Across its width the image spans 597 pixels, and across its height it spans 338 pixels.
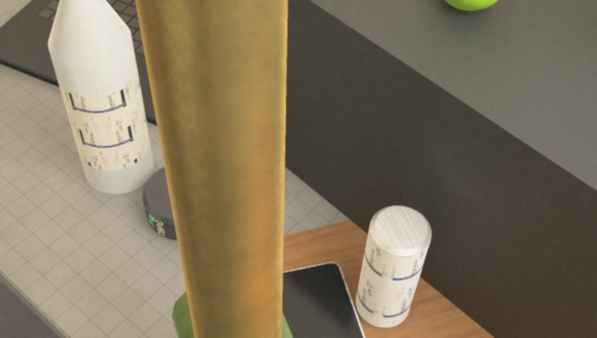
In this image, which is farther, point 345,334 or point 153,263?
point 153,263

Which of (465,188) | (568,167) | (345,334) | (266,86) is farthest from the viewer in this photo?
(345,334)

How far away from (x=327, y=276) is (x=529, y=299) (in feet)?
0.65

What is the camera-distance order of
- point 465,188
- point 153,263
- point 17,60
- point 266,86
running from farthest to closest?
point 17,60 → point 153,263 → point 465,188 → point 266,86

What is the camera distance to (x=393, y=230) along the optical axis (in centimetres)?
63.7

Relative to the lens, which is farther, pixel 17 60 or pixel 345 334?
pixel 17 60

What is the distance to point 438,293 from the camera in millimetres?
754

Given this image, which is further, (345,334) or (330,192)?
(330,192)

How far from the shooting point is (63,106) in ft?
2.96

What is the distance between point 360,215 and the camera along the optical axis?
0.79m

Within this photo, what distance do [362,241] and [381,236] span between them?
0.522 feet

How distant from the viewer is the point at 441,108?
602 mm

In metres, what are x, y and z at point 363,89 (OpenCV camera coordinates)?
(0.058, -0.070, 0.665)

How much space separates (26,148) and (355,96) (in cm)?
40.6

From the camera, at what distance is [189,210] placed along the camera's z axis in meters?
0.39

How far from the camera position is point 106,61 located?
2.233ft

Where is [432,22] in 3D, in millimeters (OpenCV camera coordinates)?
(114, -125, 639)

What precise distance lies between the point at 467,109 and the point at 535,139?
0.06m

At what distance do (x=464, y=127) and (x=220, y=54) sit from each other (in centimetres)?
33.9

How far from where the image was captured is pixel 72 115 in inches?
29.11

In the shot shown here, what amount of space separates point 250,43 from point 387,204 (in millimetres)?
460

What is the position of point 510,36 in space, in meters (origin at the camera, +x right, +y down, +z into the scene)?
(0.178, -0.111, 0.631)

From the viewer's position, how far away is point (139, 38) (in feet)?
3.17
